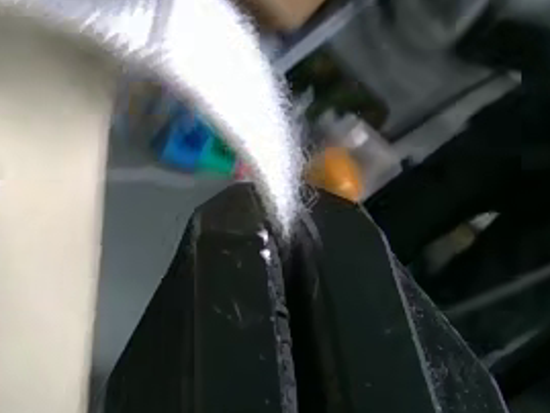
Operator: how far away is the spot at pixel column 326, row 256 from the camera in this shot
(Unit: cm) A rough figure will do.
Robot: 7 cm.
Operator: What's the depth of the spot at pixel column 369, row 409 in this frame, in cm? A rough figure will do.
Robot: 6 cm.
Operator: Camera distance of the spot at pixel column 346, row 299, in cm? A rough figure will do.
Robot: 7 cm.
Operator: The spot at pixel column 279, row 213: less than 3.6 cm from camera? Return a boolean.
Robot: False
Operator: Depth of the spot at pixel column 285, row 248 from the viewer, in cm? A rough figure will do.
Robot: 8 cm.
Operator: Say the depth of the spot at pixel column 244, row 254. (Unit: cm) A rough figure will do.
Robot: 7 cm.
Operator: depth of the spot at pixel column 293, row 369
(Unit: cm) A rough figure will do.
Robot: 7 cm.
